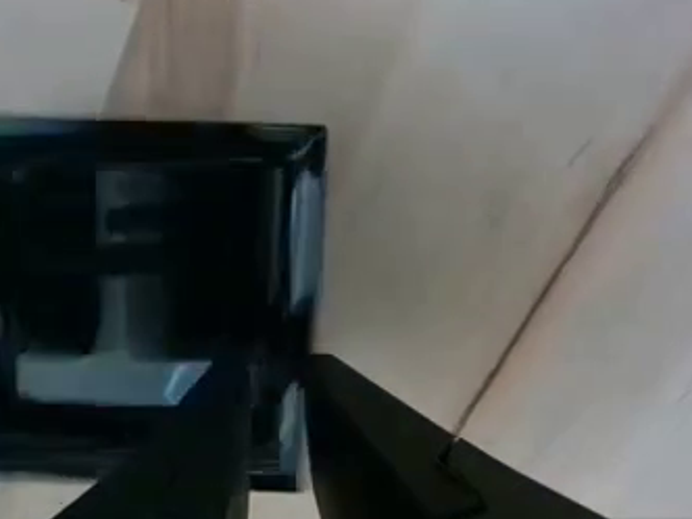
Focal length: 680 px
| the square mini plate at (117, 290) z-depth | 11.0 cm |
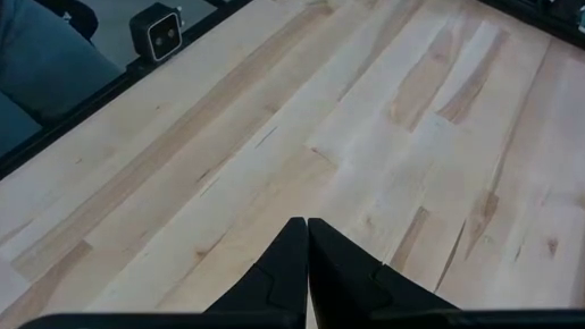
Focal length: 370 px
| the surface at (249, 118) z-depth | 39.3 cm |
